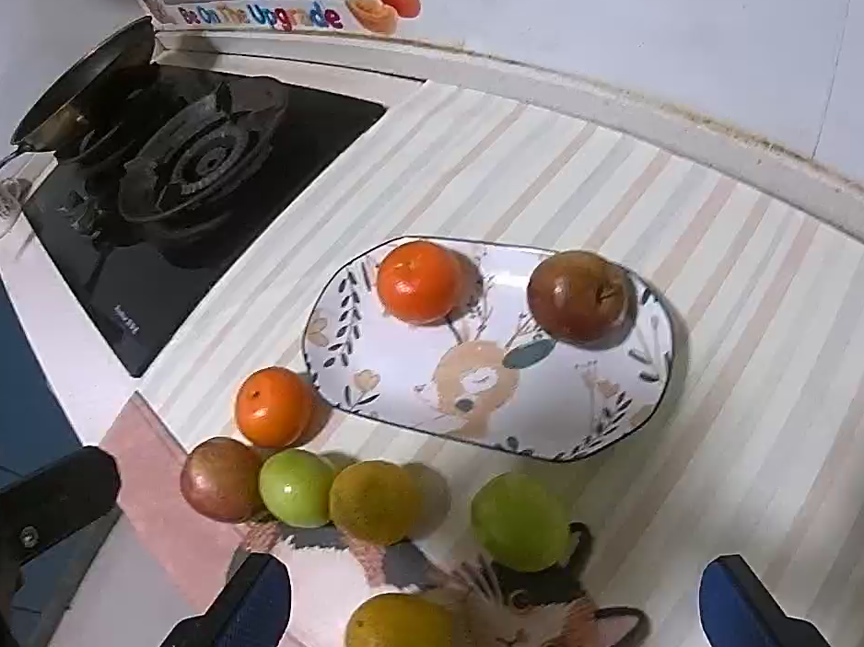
(1) From the camera's view, which of right or left makes the statement 'the yellow citrus fruit at (376, 496) lies to the ___ of the green apple at (519, 521)' untrue?
(A) right (B) left
Solution: A
(2) If you subtract the horizontal image position of the green apple at (519, 521) from that of the yellow citrus fruit at (376, 496), measured from the left edge, is the result positive?
(A) yes (B) no
Solution: B
(3) Would pushing the lemon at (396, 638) to the left, as seen from the camera, move it toward the dark red apple at (576, 288)?
(A) no (B) yes
Solution: A
(4) Pushing the dark red apple at (576, 288) from its left side in the image, would it travel toward the middle or the edge of the photo?
(A) the middle (B) the edge
Solution: B
